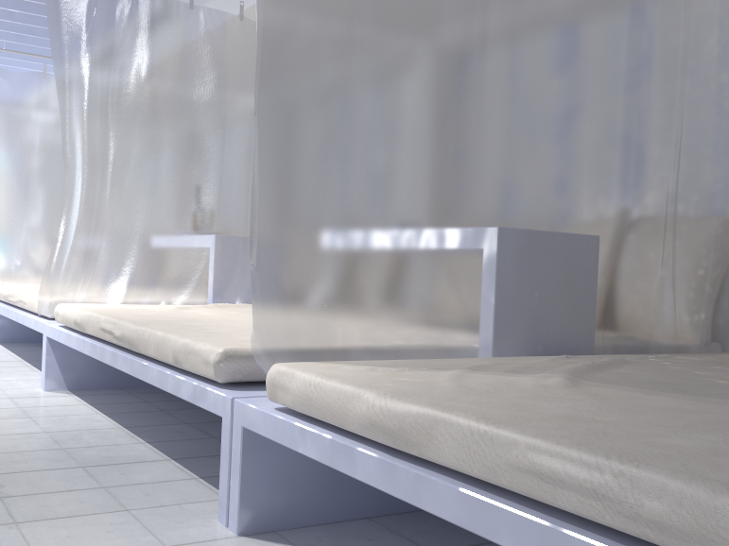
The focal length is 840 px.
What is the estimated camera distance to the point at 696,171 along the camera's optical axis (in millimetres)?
2765

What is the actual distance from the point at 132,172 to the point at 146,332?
1639 millimetres

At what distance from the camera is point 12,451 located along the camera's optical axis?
2611mm

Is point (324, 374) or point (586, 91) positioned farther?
point (586, 91)

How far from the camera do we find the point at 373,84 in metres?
2.10

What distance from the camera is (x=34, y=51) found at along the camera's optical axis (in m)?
7.91

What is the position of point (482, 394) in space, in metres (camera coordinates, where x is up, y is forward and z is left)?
(-0.21, 1.42, -0.20)

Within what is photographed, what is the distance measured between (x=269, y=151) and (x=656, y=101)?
1.37 m

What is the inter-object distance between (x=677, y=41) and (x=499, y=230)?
0.96m

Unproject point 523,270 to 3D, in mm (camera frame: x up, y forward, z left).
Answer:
(7, 2347, -448)

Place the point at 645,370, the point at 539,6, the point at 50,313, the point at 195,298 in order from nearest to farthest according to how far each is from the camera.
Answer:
the point at 645,370 → the point at 539,6 → the point at 50,313 → the point at 195,298

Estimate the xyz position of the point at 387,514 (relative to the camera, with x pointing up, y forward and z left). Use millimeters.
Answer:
(-603, 2086, -57)

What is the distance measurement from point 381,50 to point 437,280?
61cm

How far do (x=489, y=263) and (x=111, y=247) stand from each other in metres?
2.26

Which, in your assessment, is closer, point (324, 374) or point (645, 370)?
point (324, 374)

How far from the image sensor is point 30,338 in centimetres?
583

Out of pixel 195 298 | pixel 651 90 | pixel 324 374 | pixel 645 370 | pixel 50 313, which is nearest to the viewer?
pixel 324 374

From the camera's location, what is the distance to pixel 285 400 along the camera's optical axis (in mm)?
1729

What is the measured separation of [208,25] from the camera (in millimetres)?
4165

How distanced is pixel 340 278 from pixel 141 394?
2.06 metres

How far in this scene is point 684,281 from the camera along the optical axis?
9.03 feet

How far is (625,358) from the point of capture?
2.16 m

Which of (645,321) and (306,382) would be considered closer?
(306,382)
